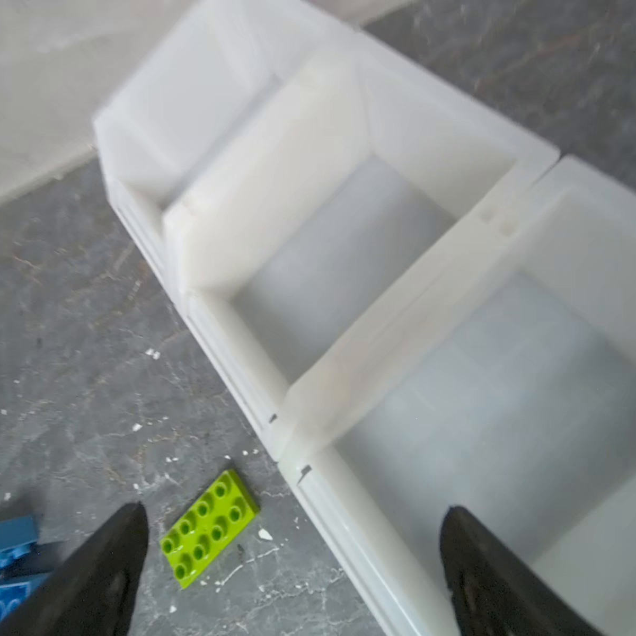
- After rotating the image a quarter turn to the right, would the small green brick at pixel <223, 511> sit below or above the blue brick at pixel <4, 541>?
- below
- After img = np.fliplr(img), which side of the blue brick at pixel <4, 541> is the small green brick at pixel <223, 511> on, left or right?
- left
